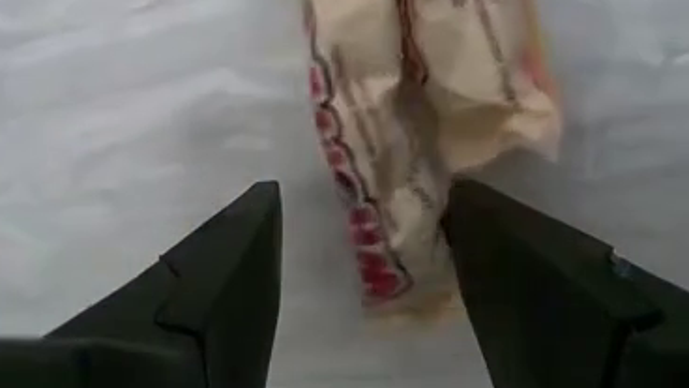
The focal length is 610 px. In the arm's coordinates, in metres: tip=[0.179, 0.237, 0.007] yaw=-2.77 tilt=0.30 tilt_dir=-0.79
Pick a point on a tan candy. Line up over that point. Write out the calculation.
Tan candy: at (405, 124)
Where the gripper would land: (362, 216)
Offset right in the picture ~ 0.007 m
Offset up in the picture ~ 0.016 m
Picture right, in the arm's axes = (cos(yaw), sin(yaw)) = (cos(-2.77), sin(-2.77)) = (-0.932, -0.363)
Picture up, in the arm's axes = (-sin(yaw), cos(yaw)) = (0.363, -0.932)
Move = offset right * picture right + offset up * picture up = 0.007 * (-0.932, -0.363) + 0.016 * (0.363, -0.932) = (-0.001, -0.017) m
New position = tip + move = (0.179, 0.237) + (-0.001, -0.017) = (0.178, 0.220) m
Length of the move = sqrt((-0.001)**2 + (-0.017)**2) = 0.017 m
Lined up before moving (within 0.02 m)? 0.017 < 0.02, so yes
